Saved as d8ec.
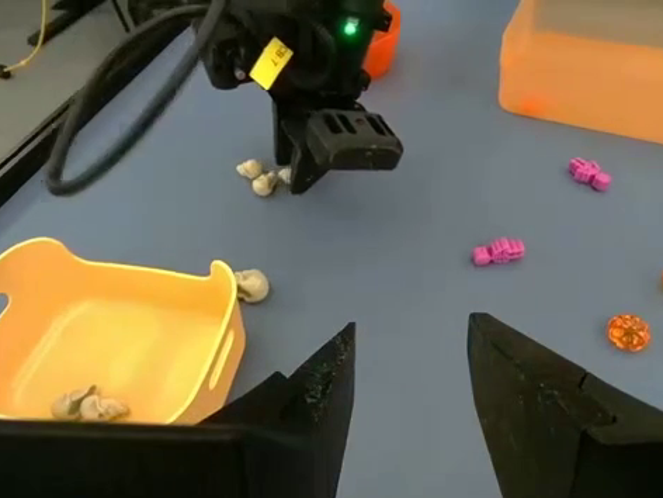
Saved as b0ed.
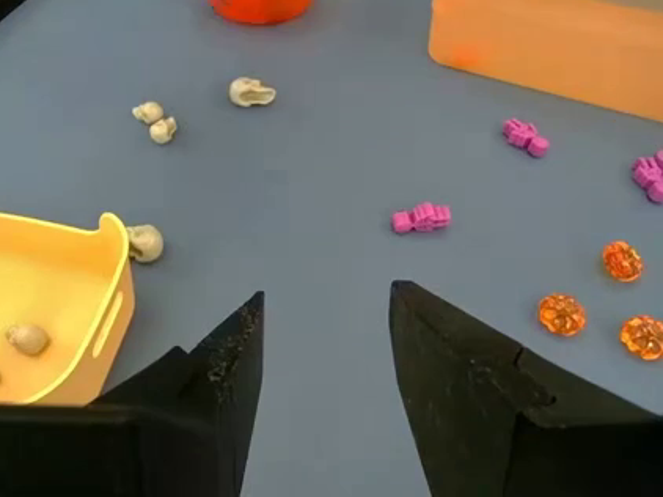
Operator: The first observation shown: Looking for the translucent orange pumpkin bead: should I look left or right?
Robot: Right.
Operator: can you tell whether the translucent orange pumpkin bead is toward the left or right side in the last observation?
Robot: Right.
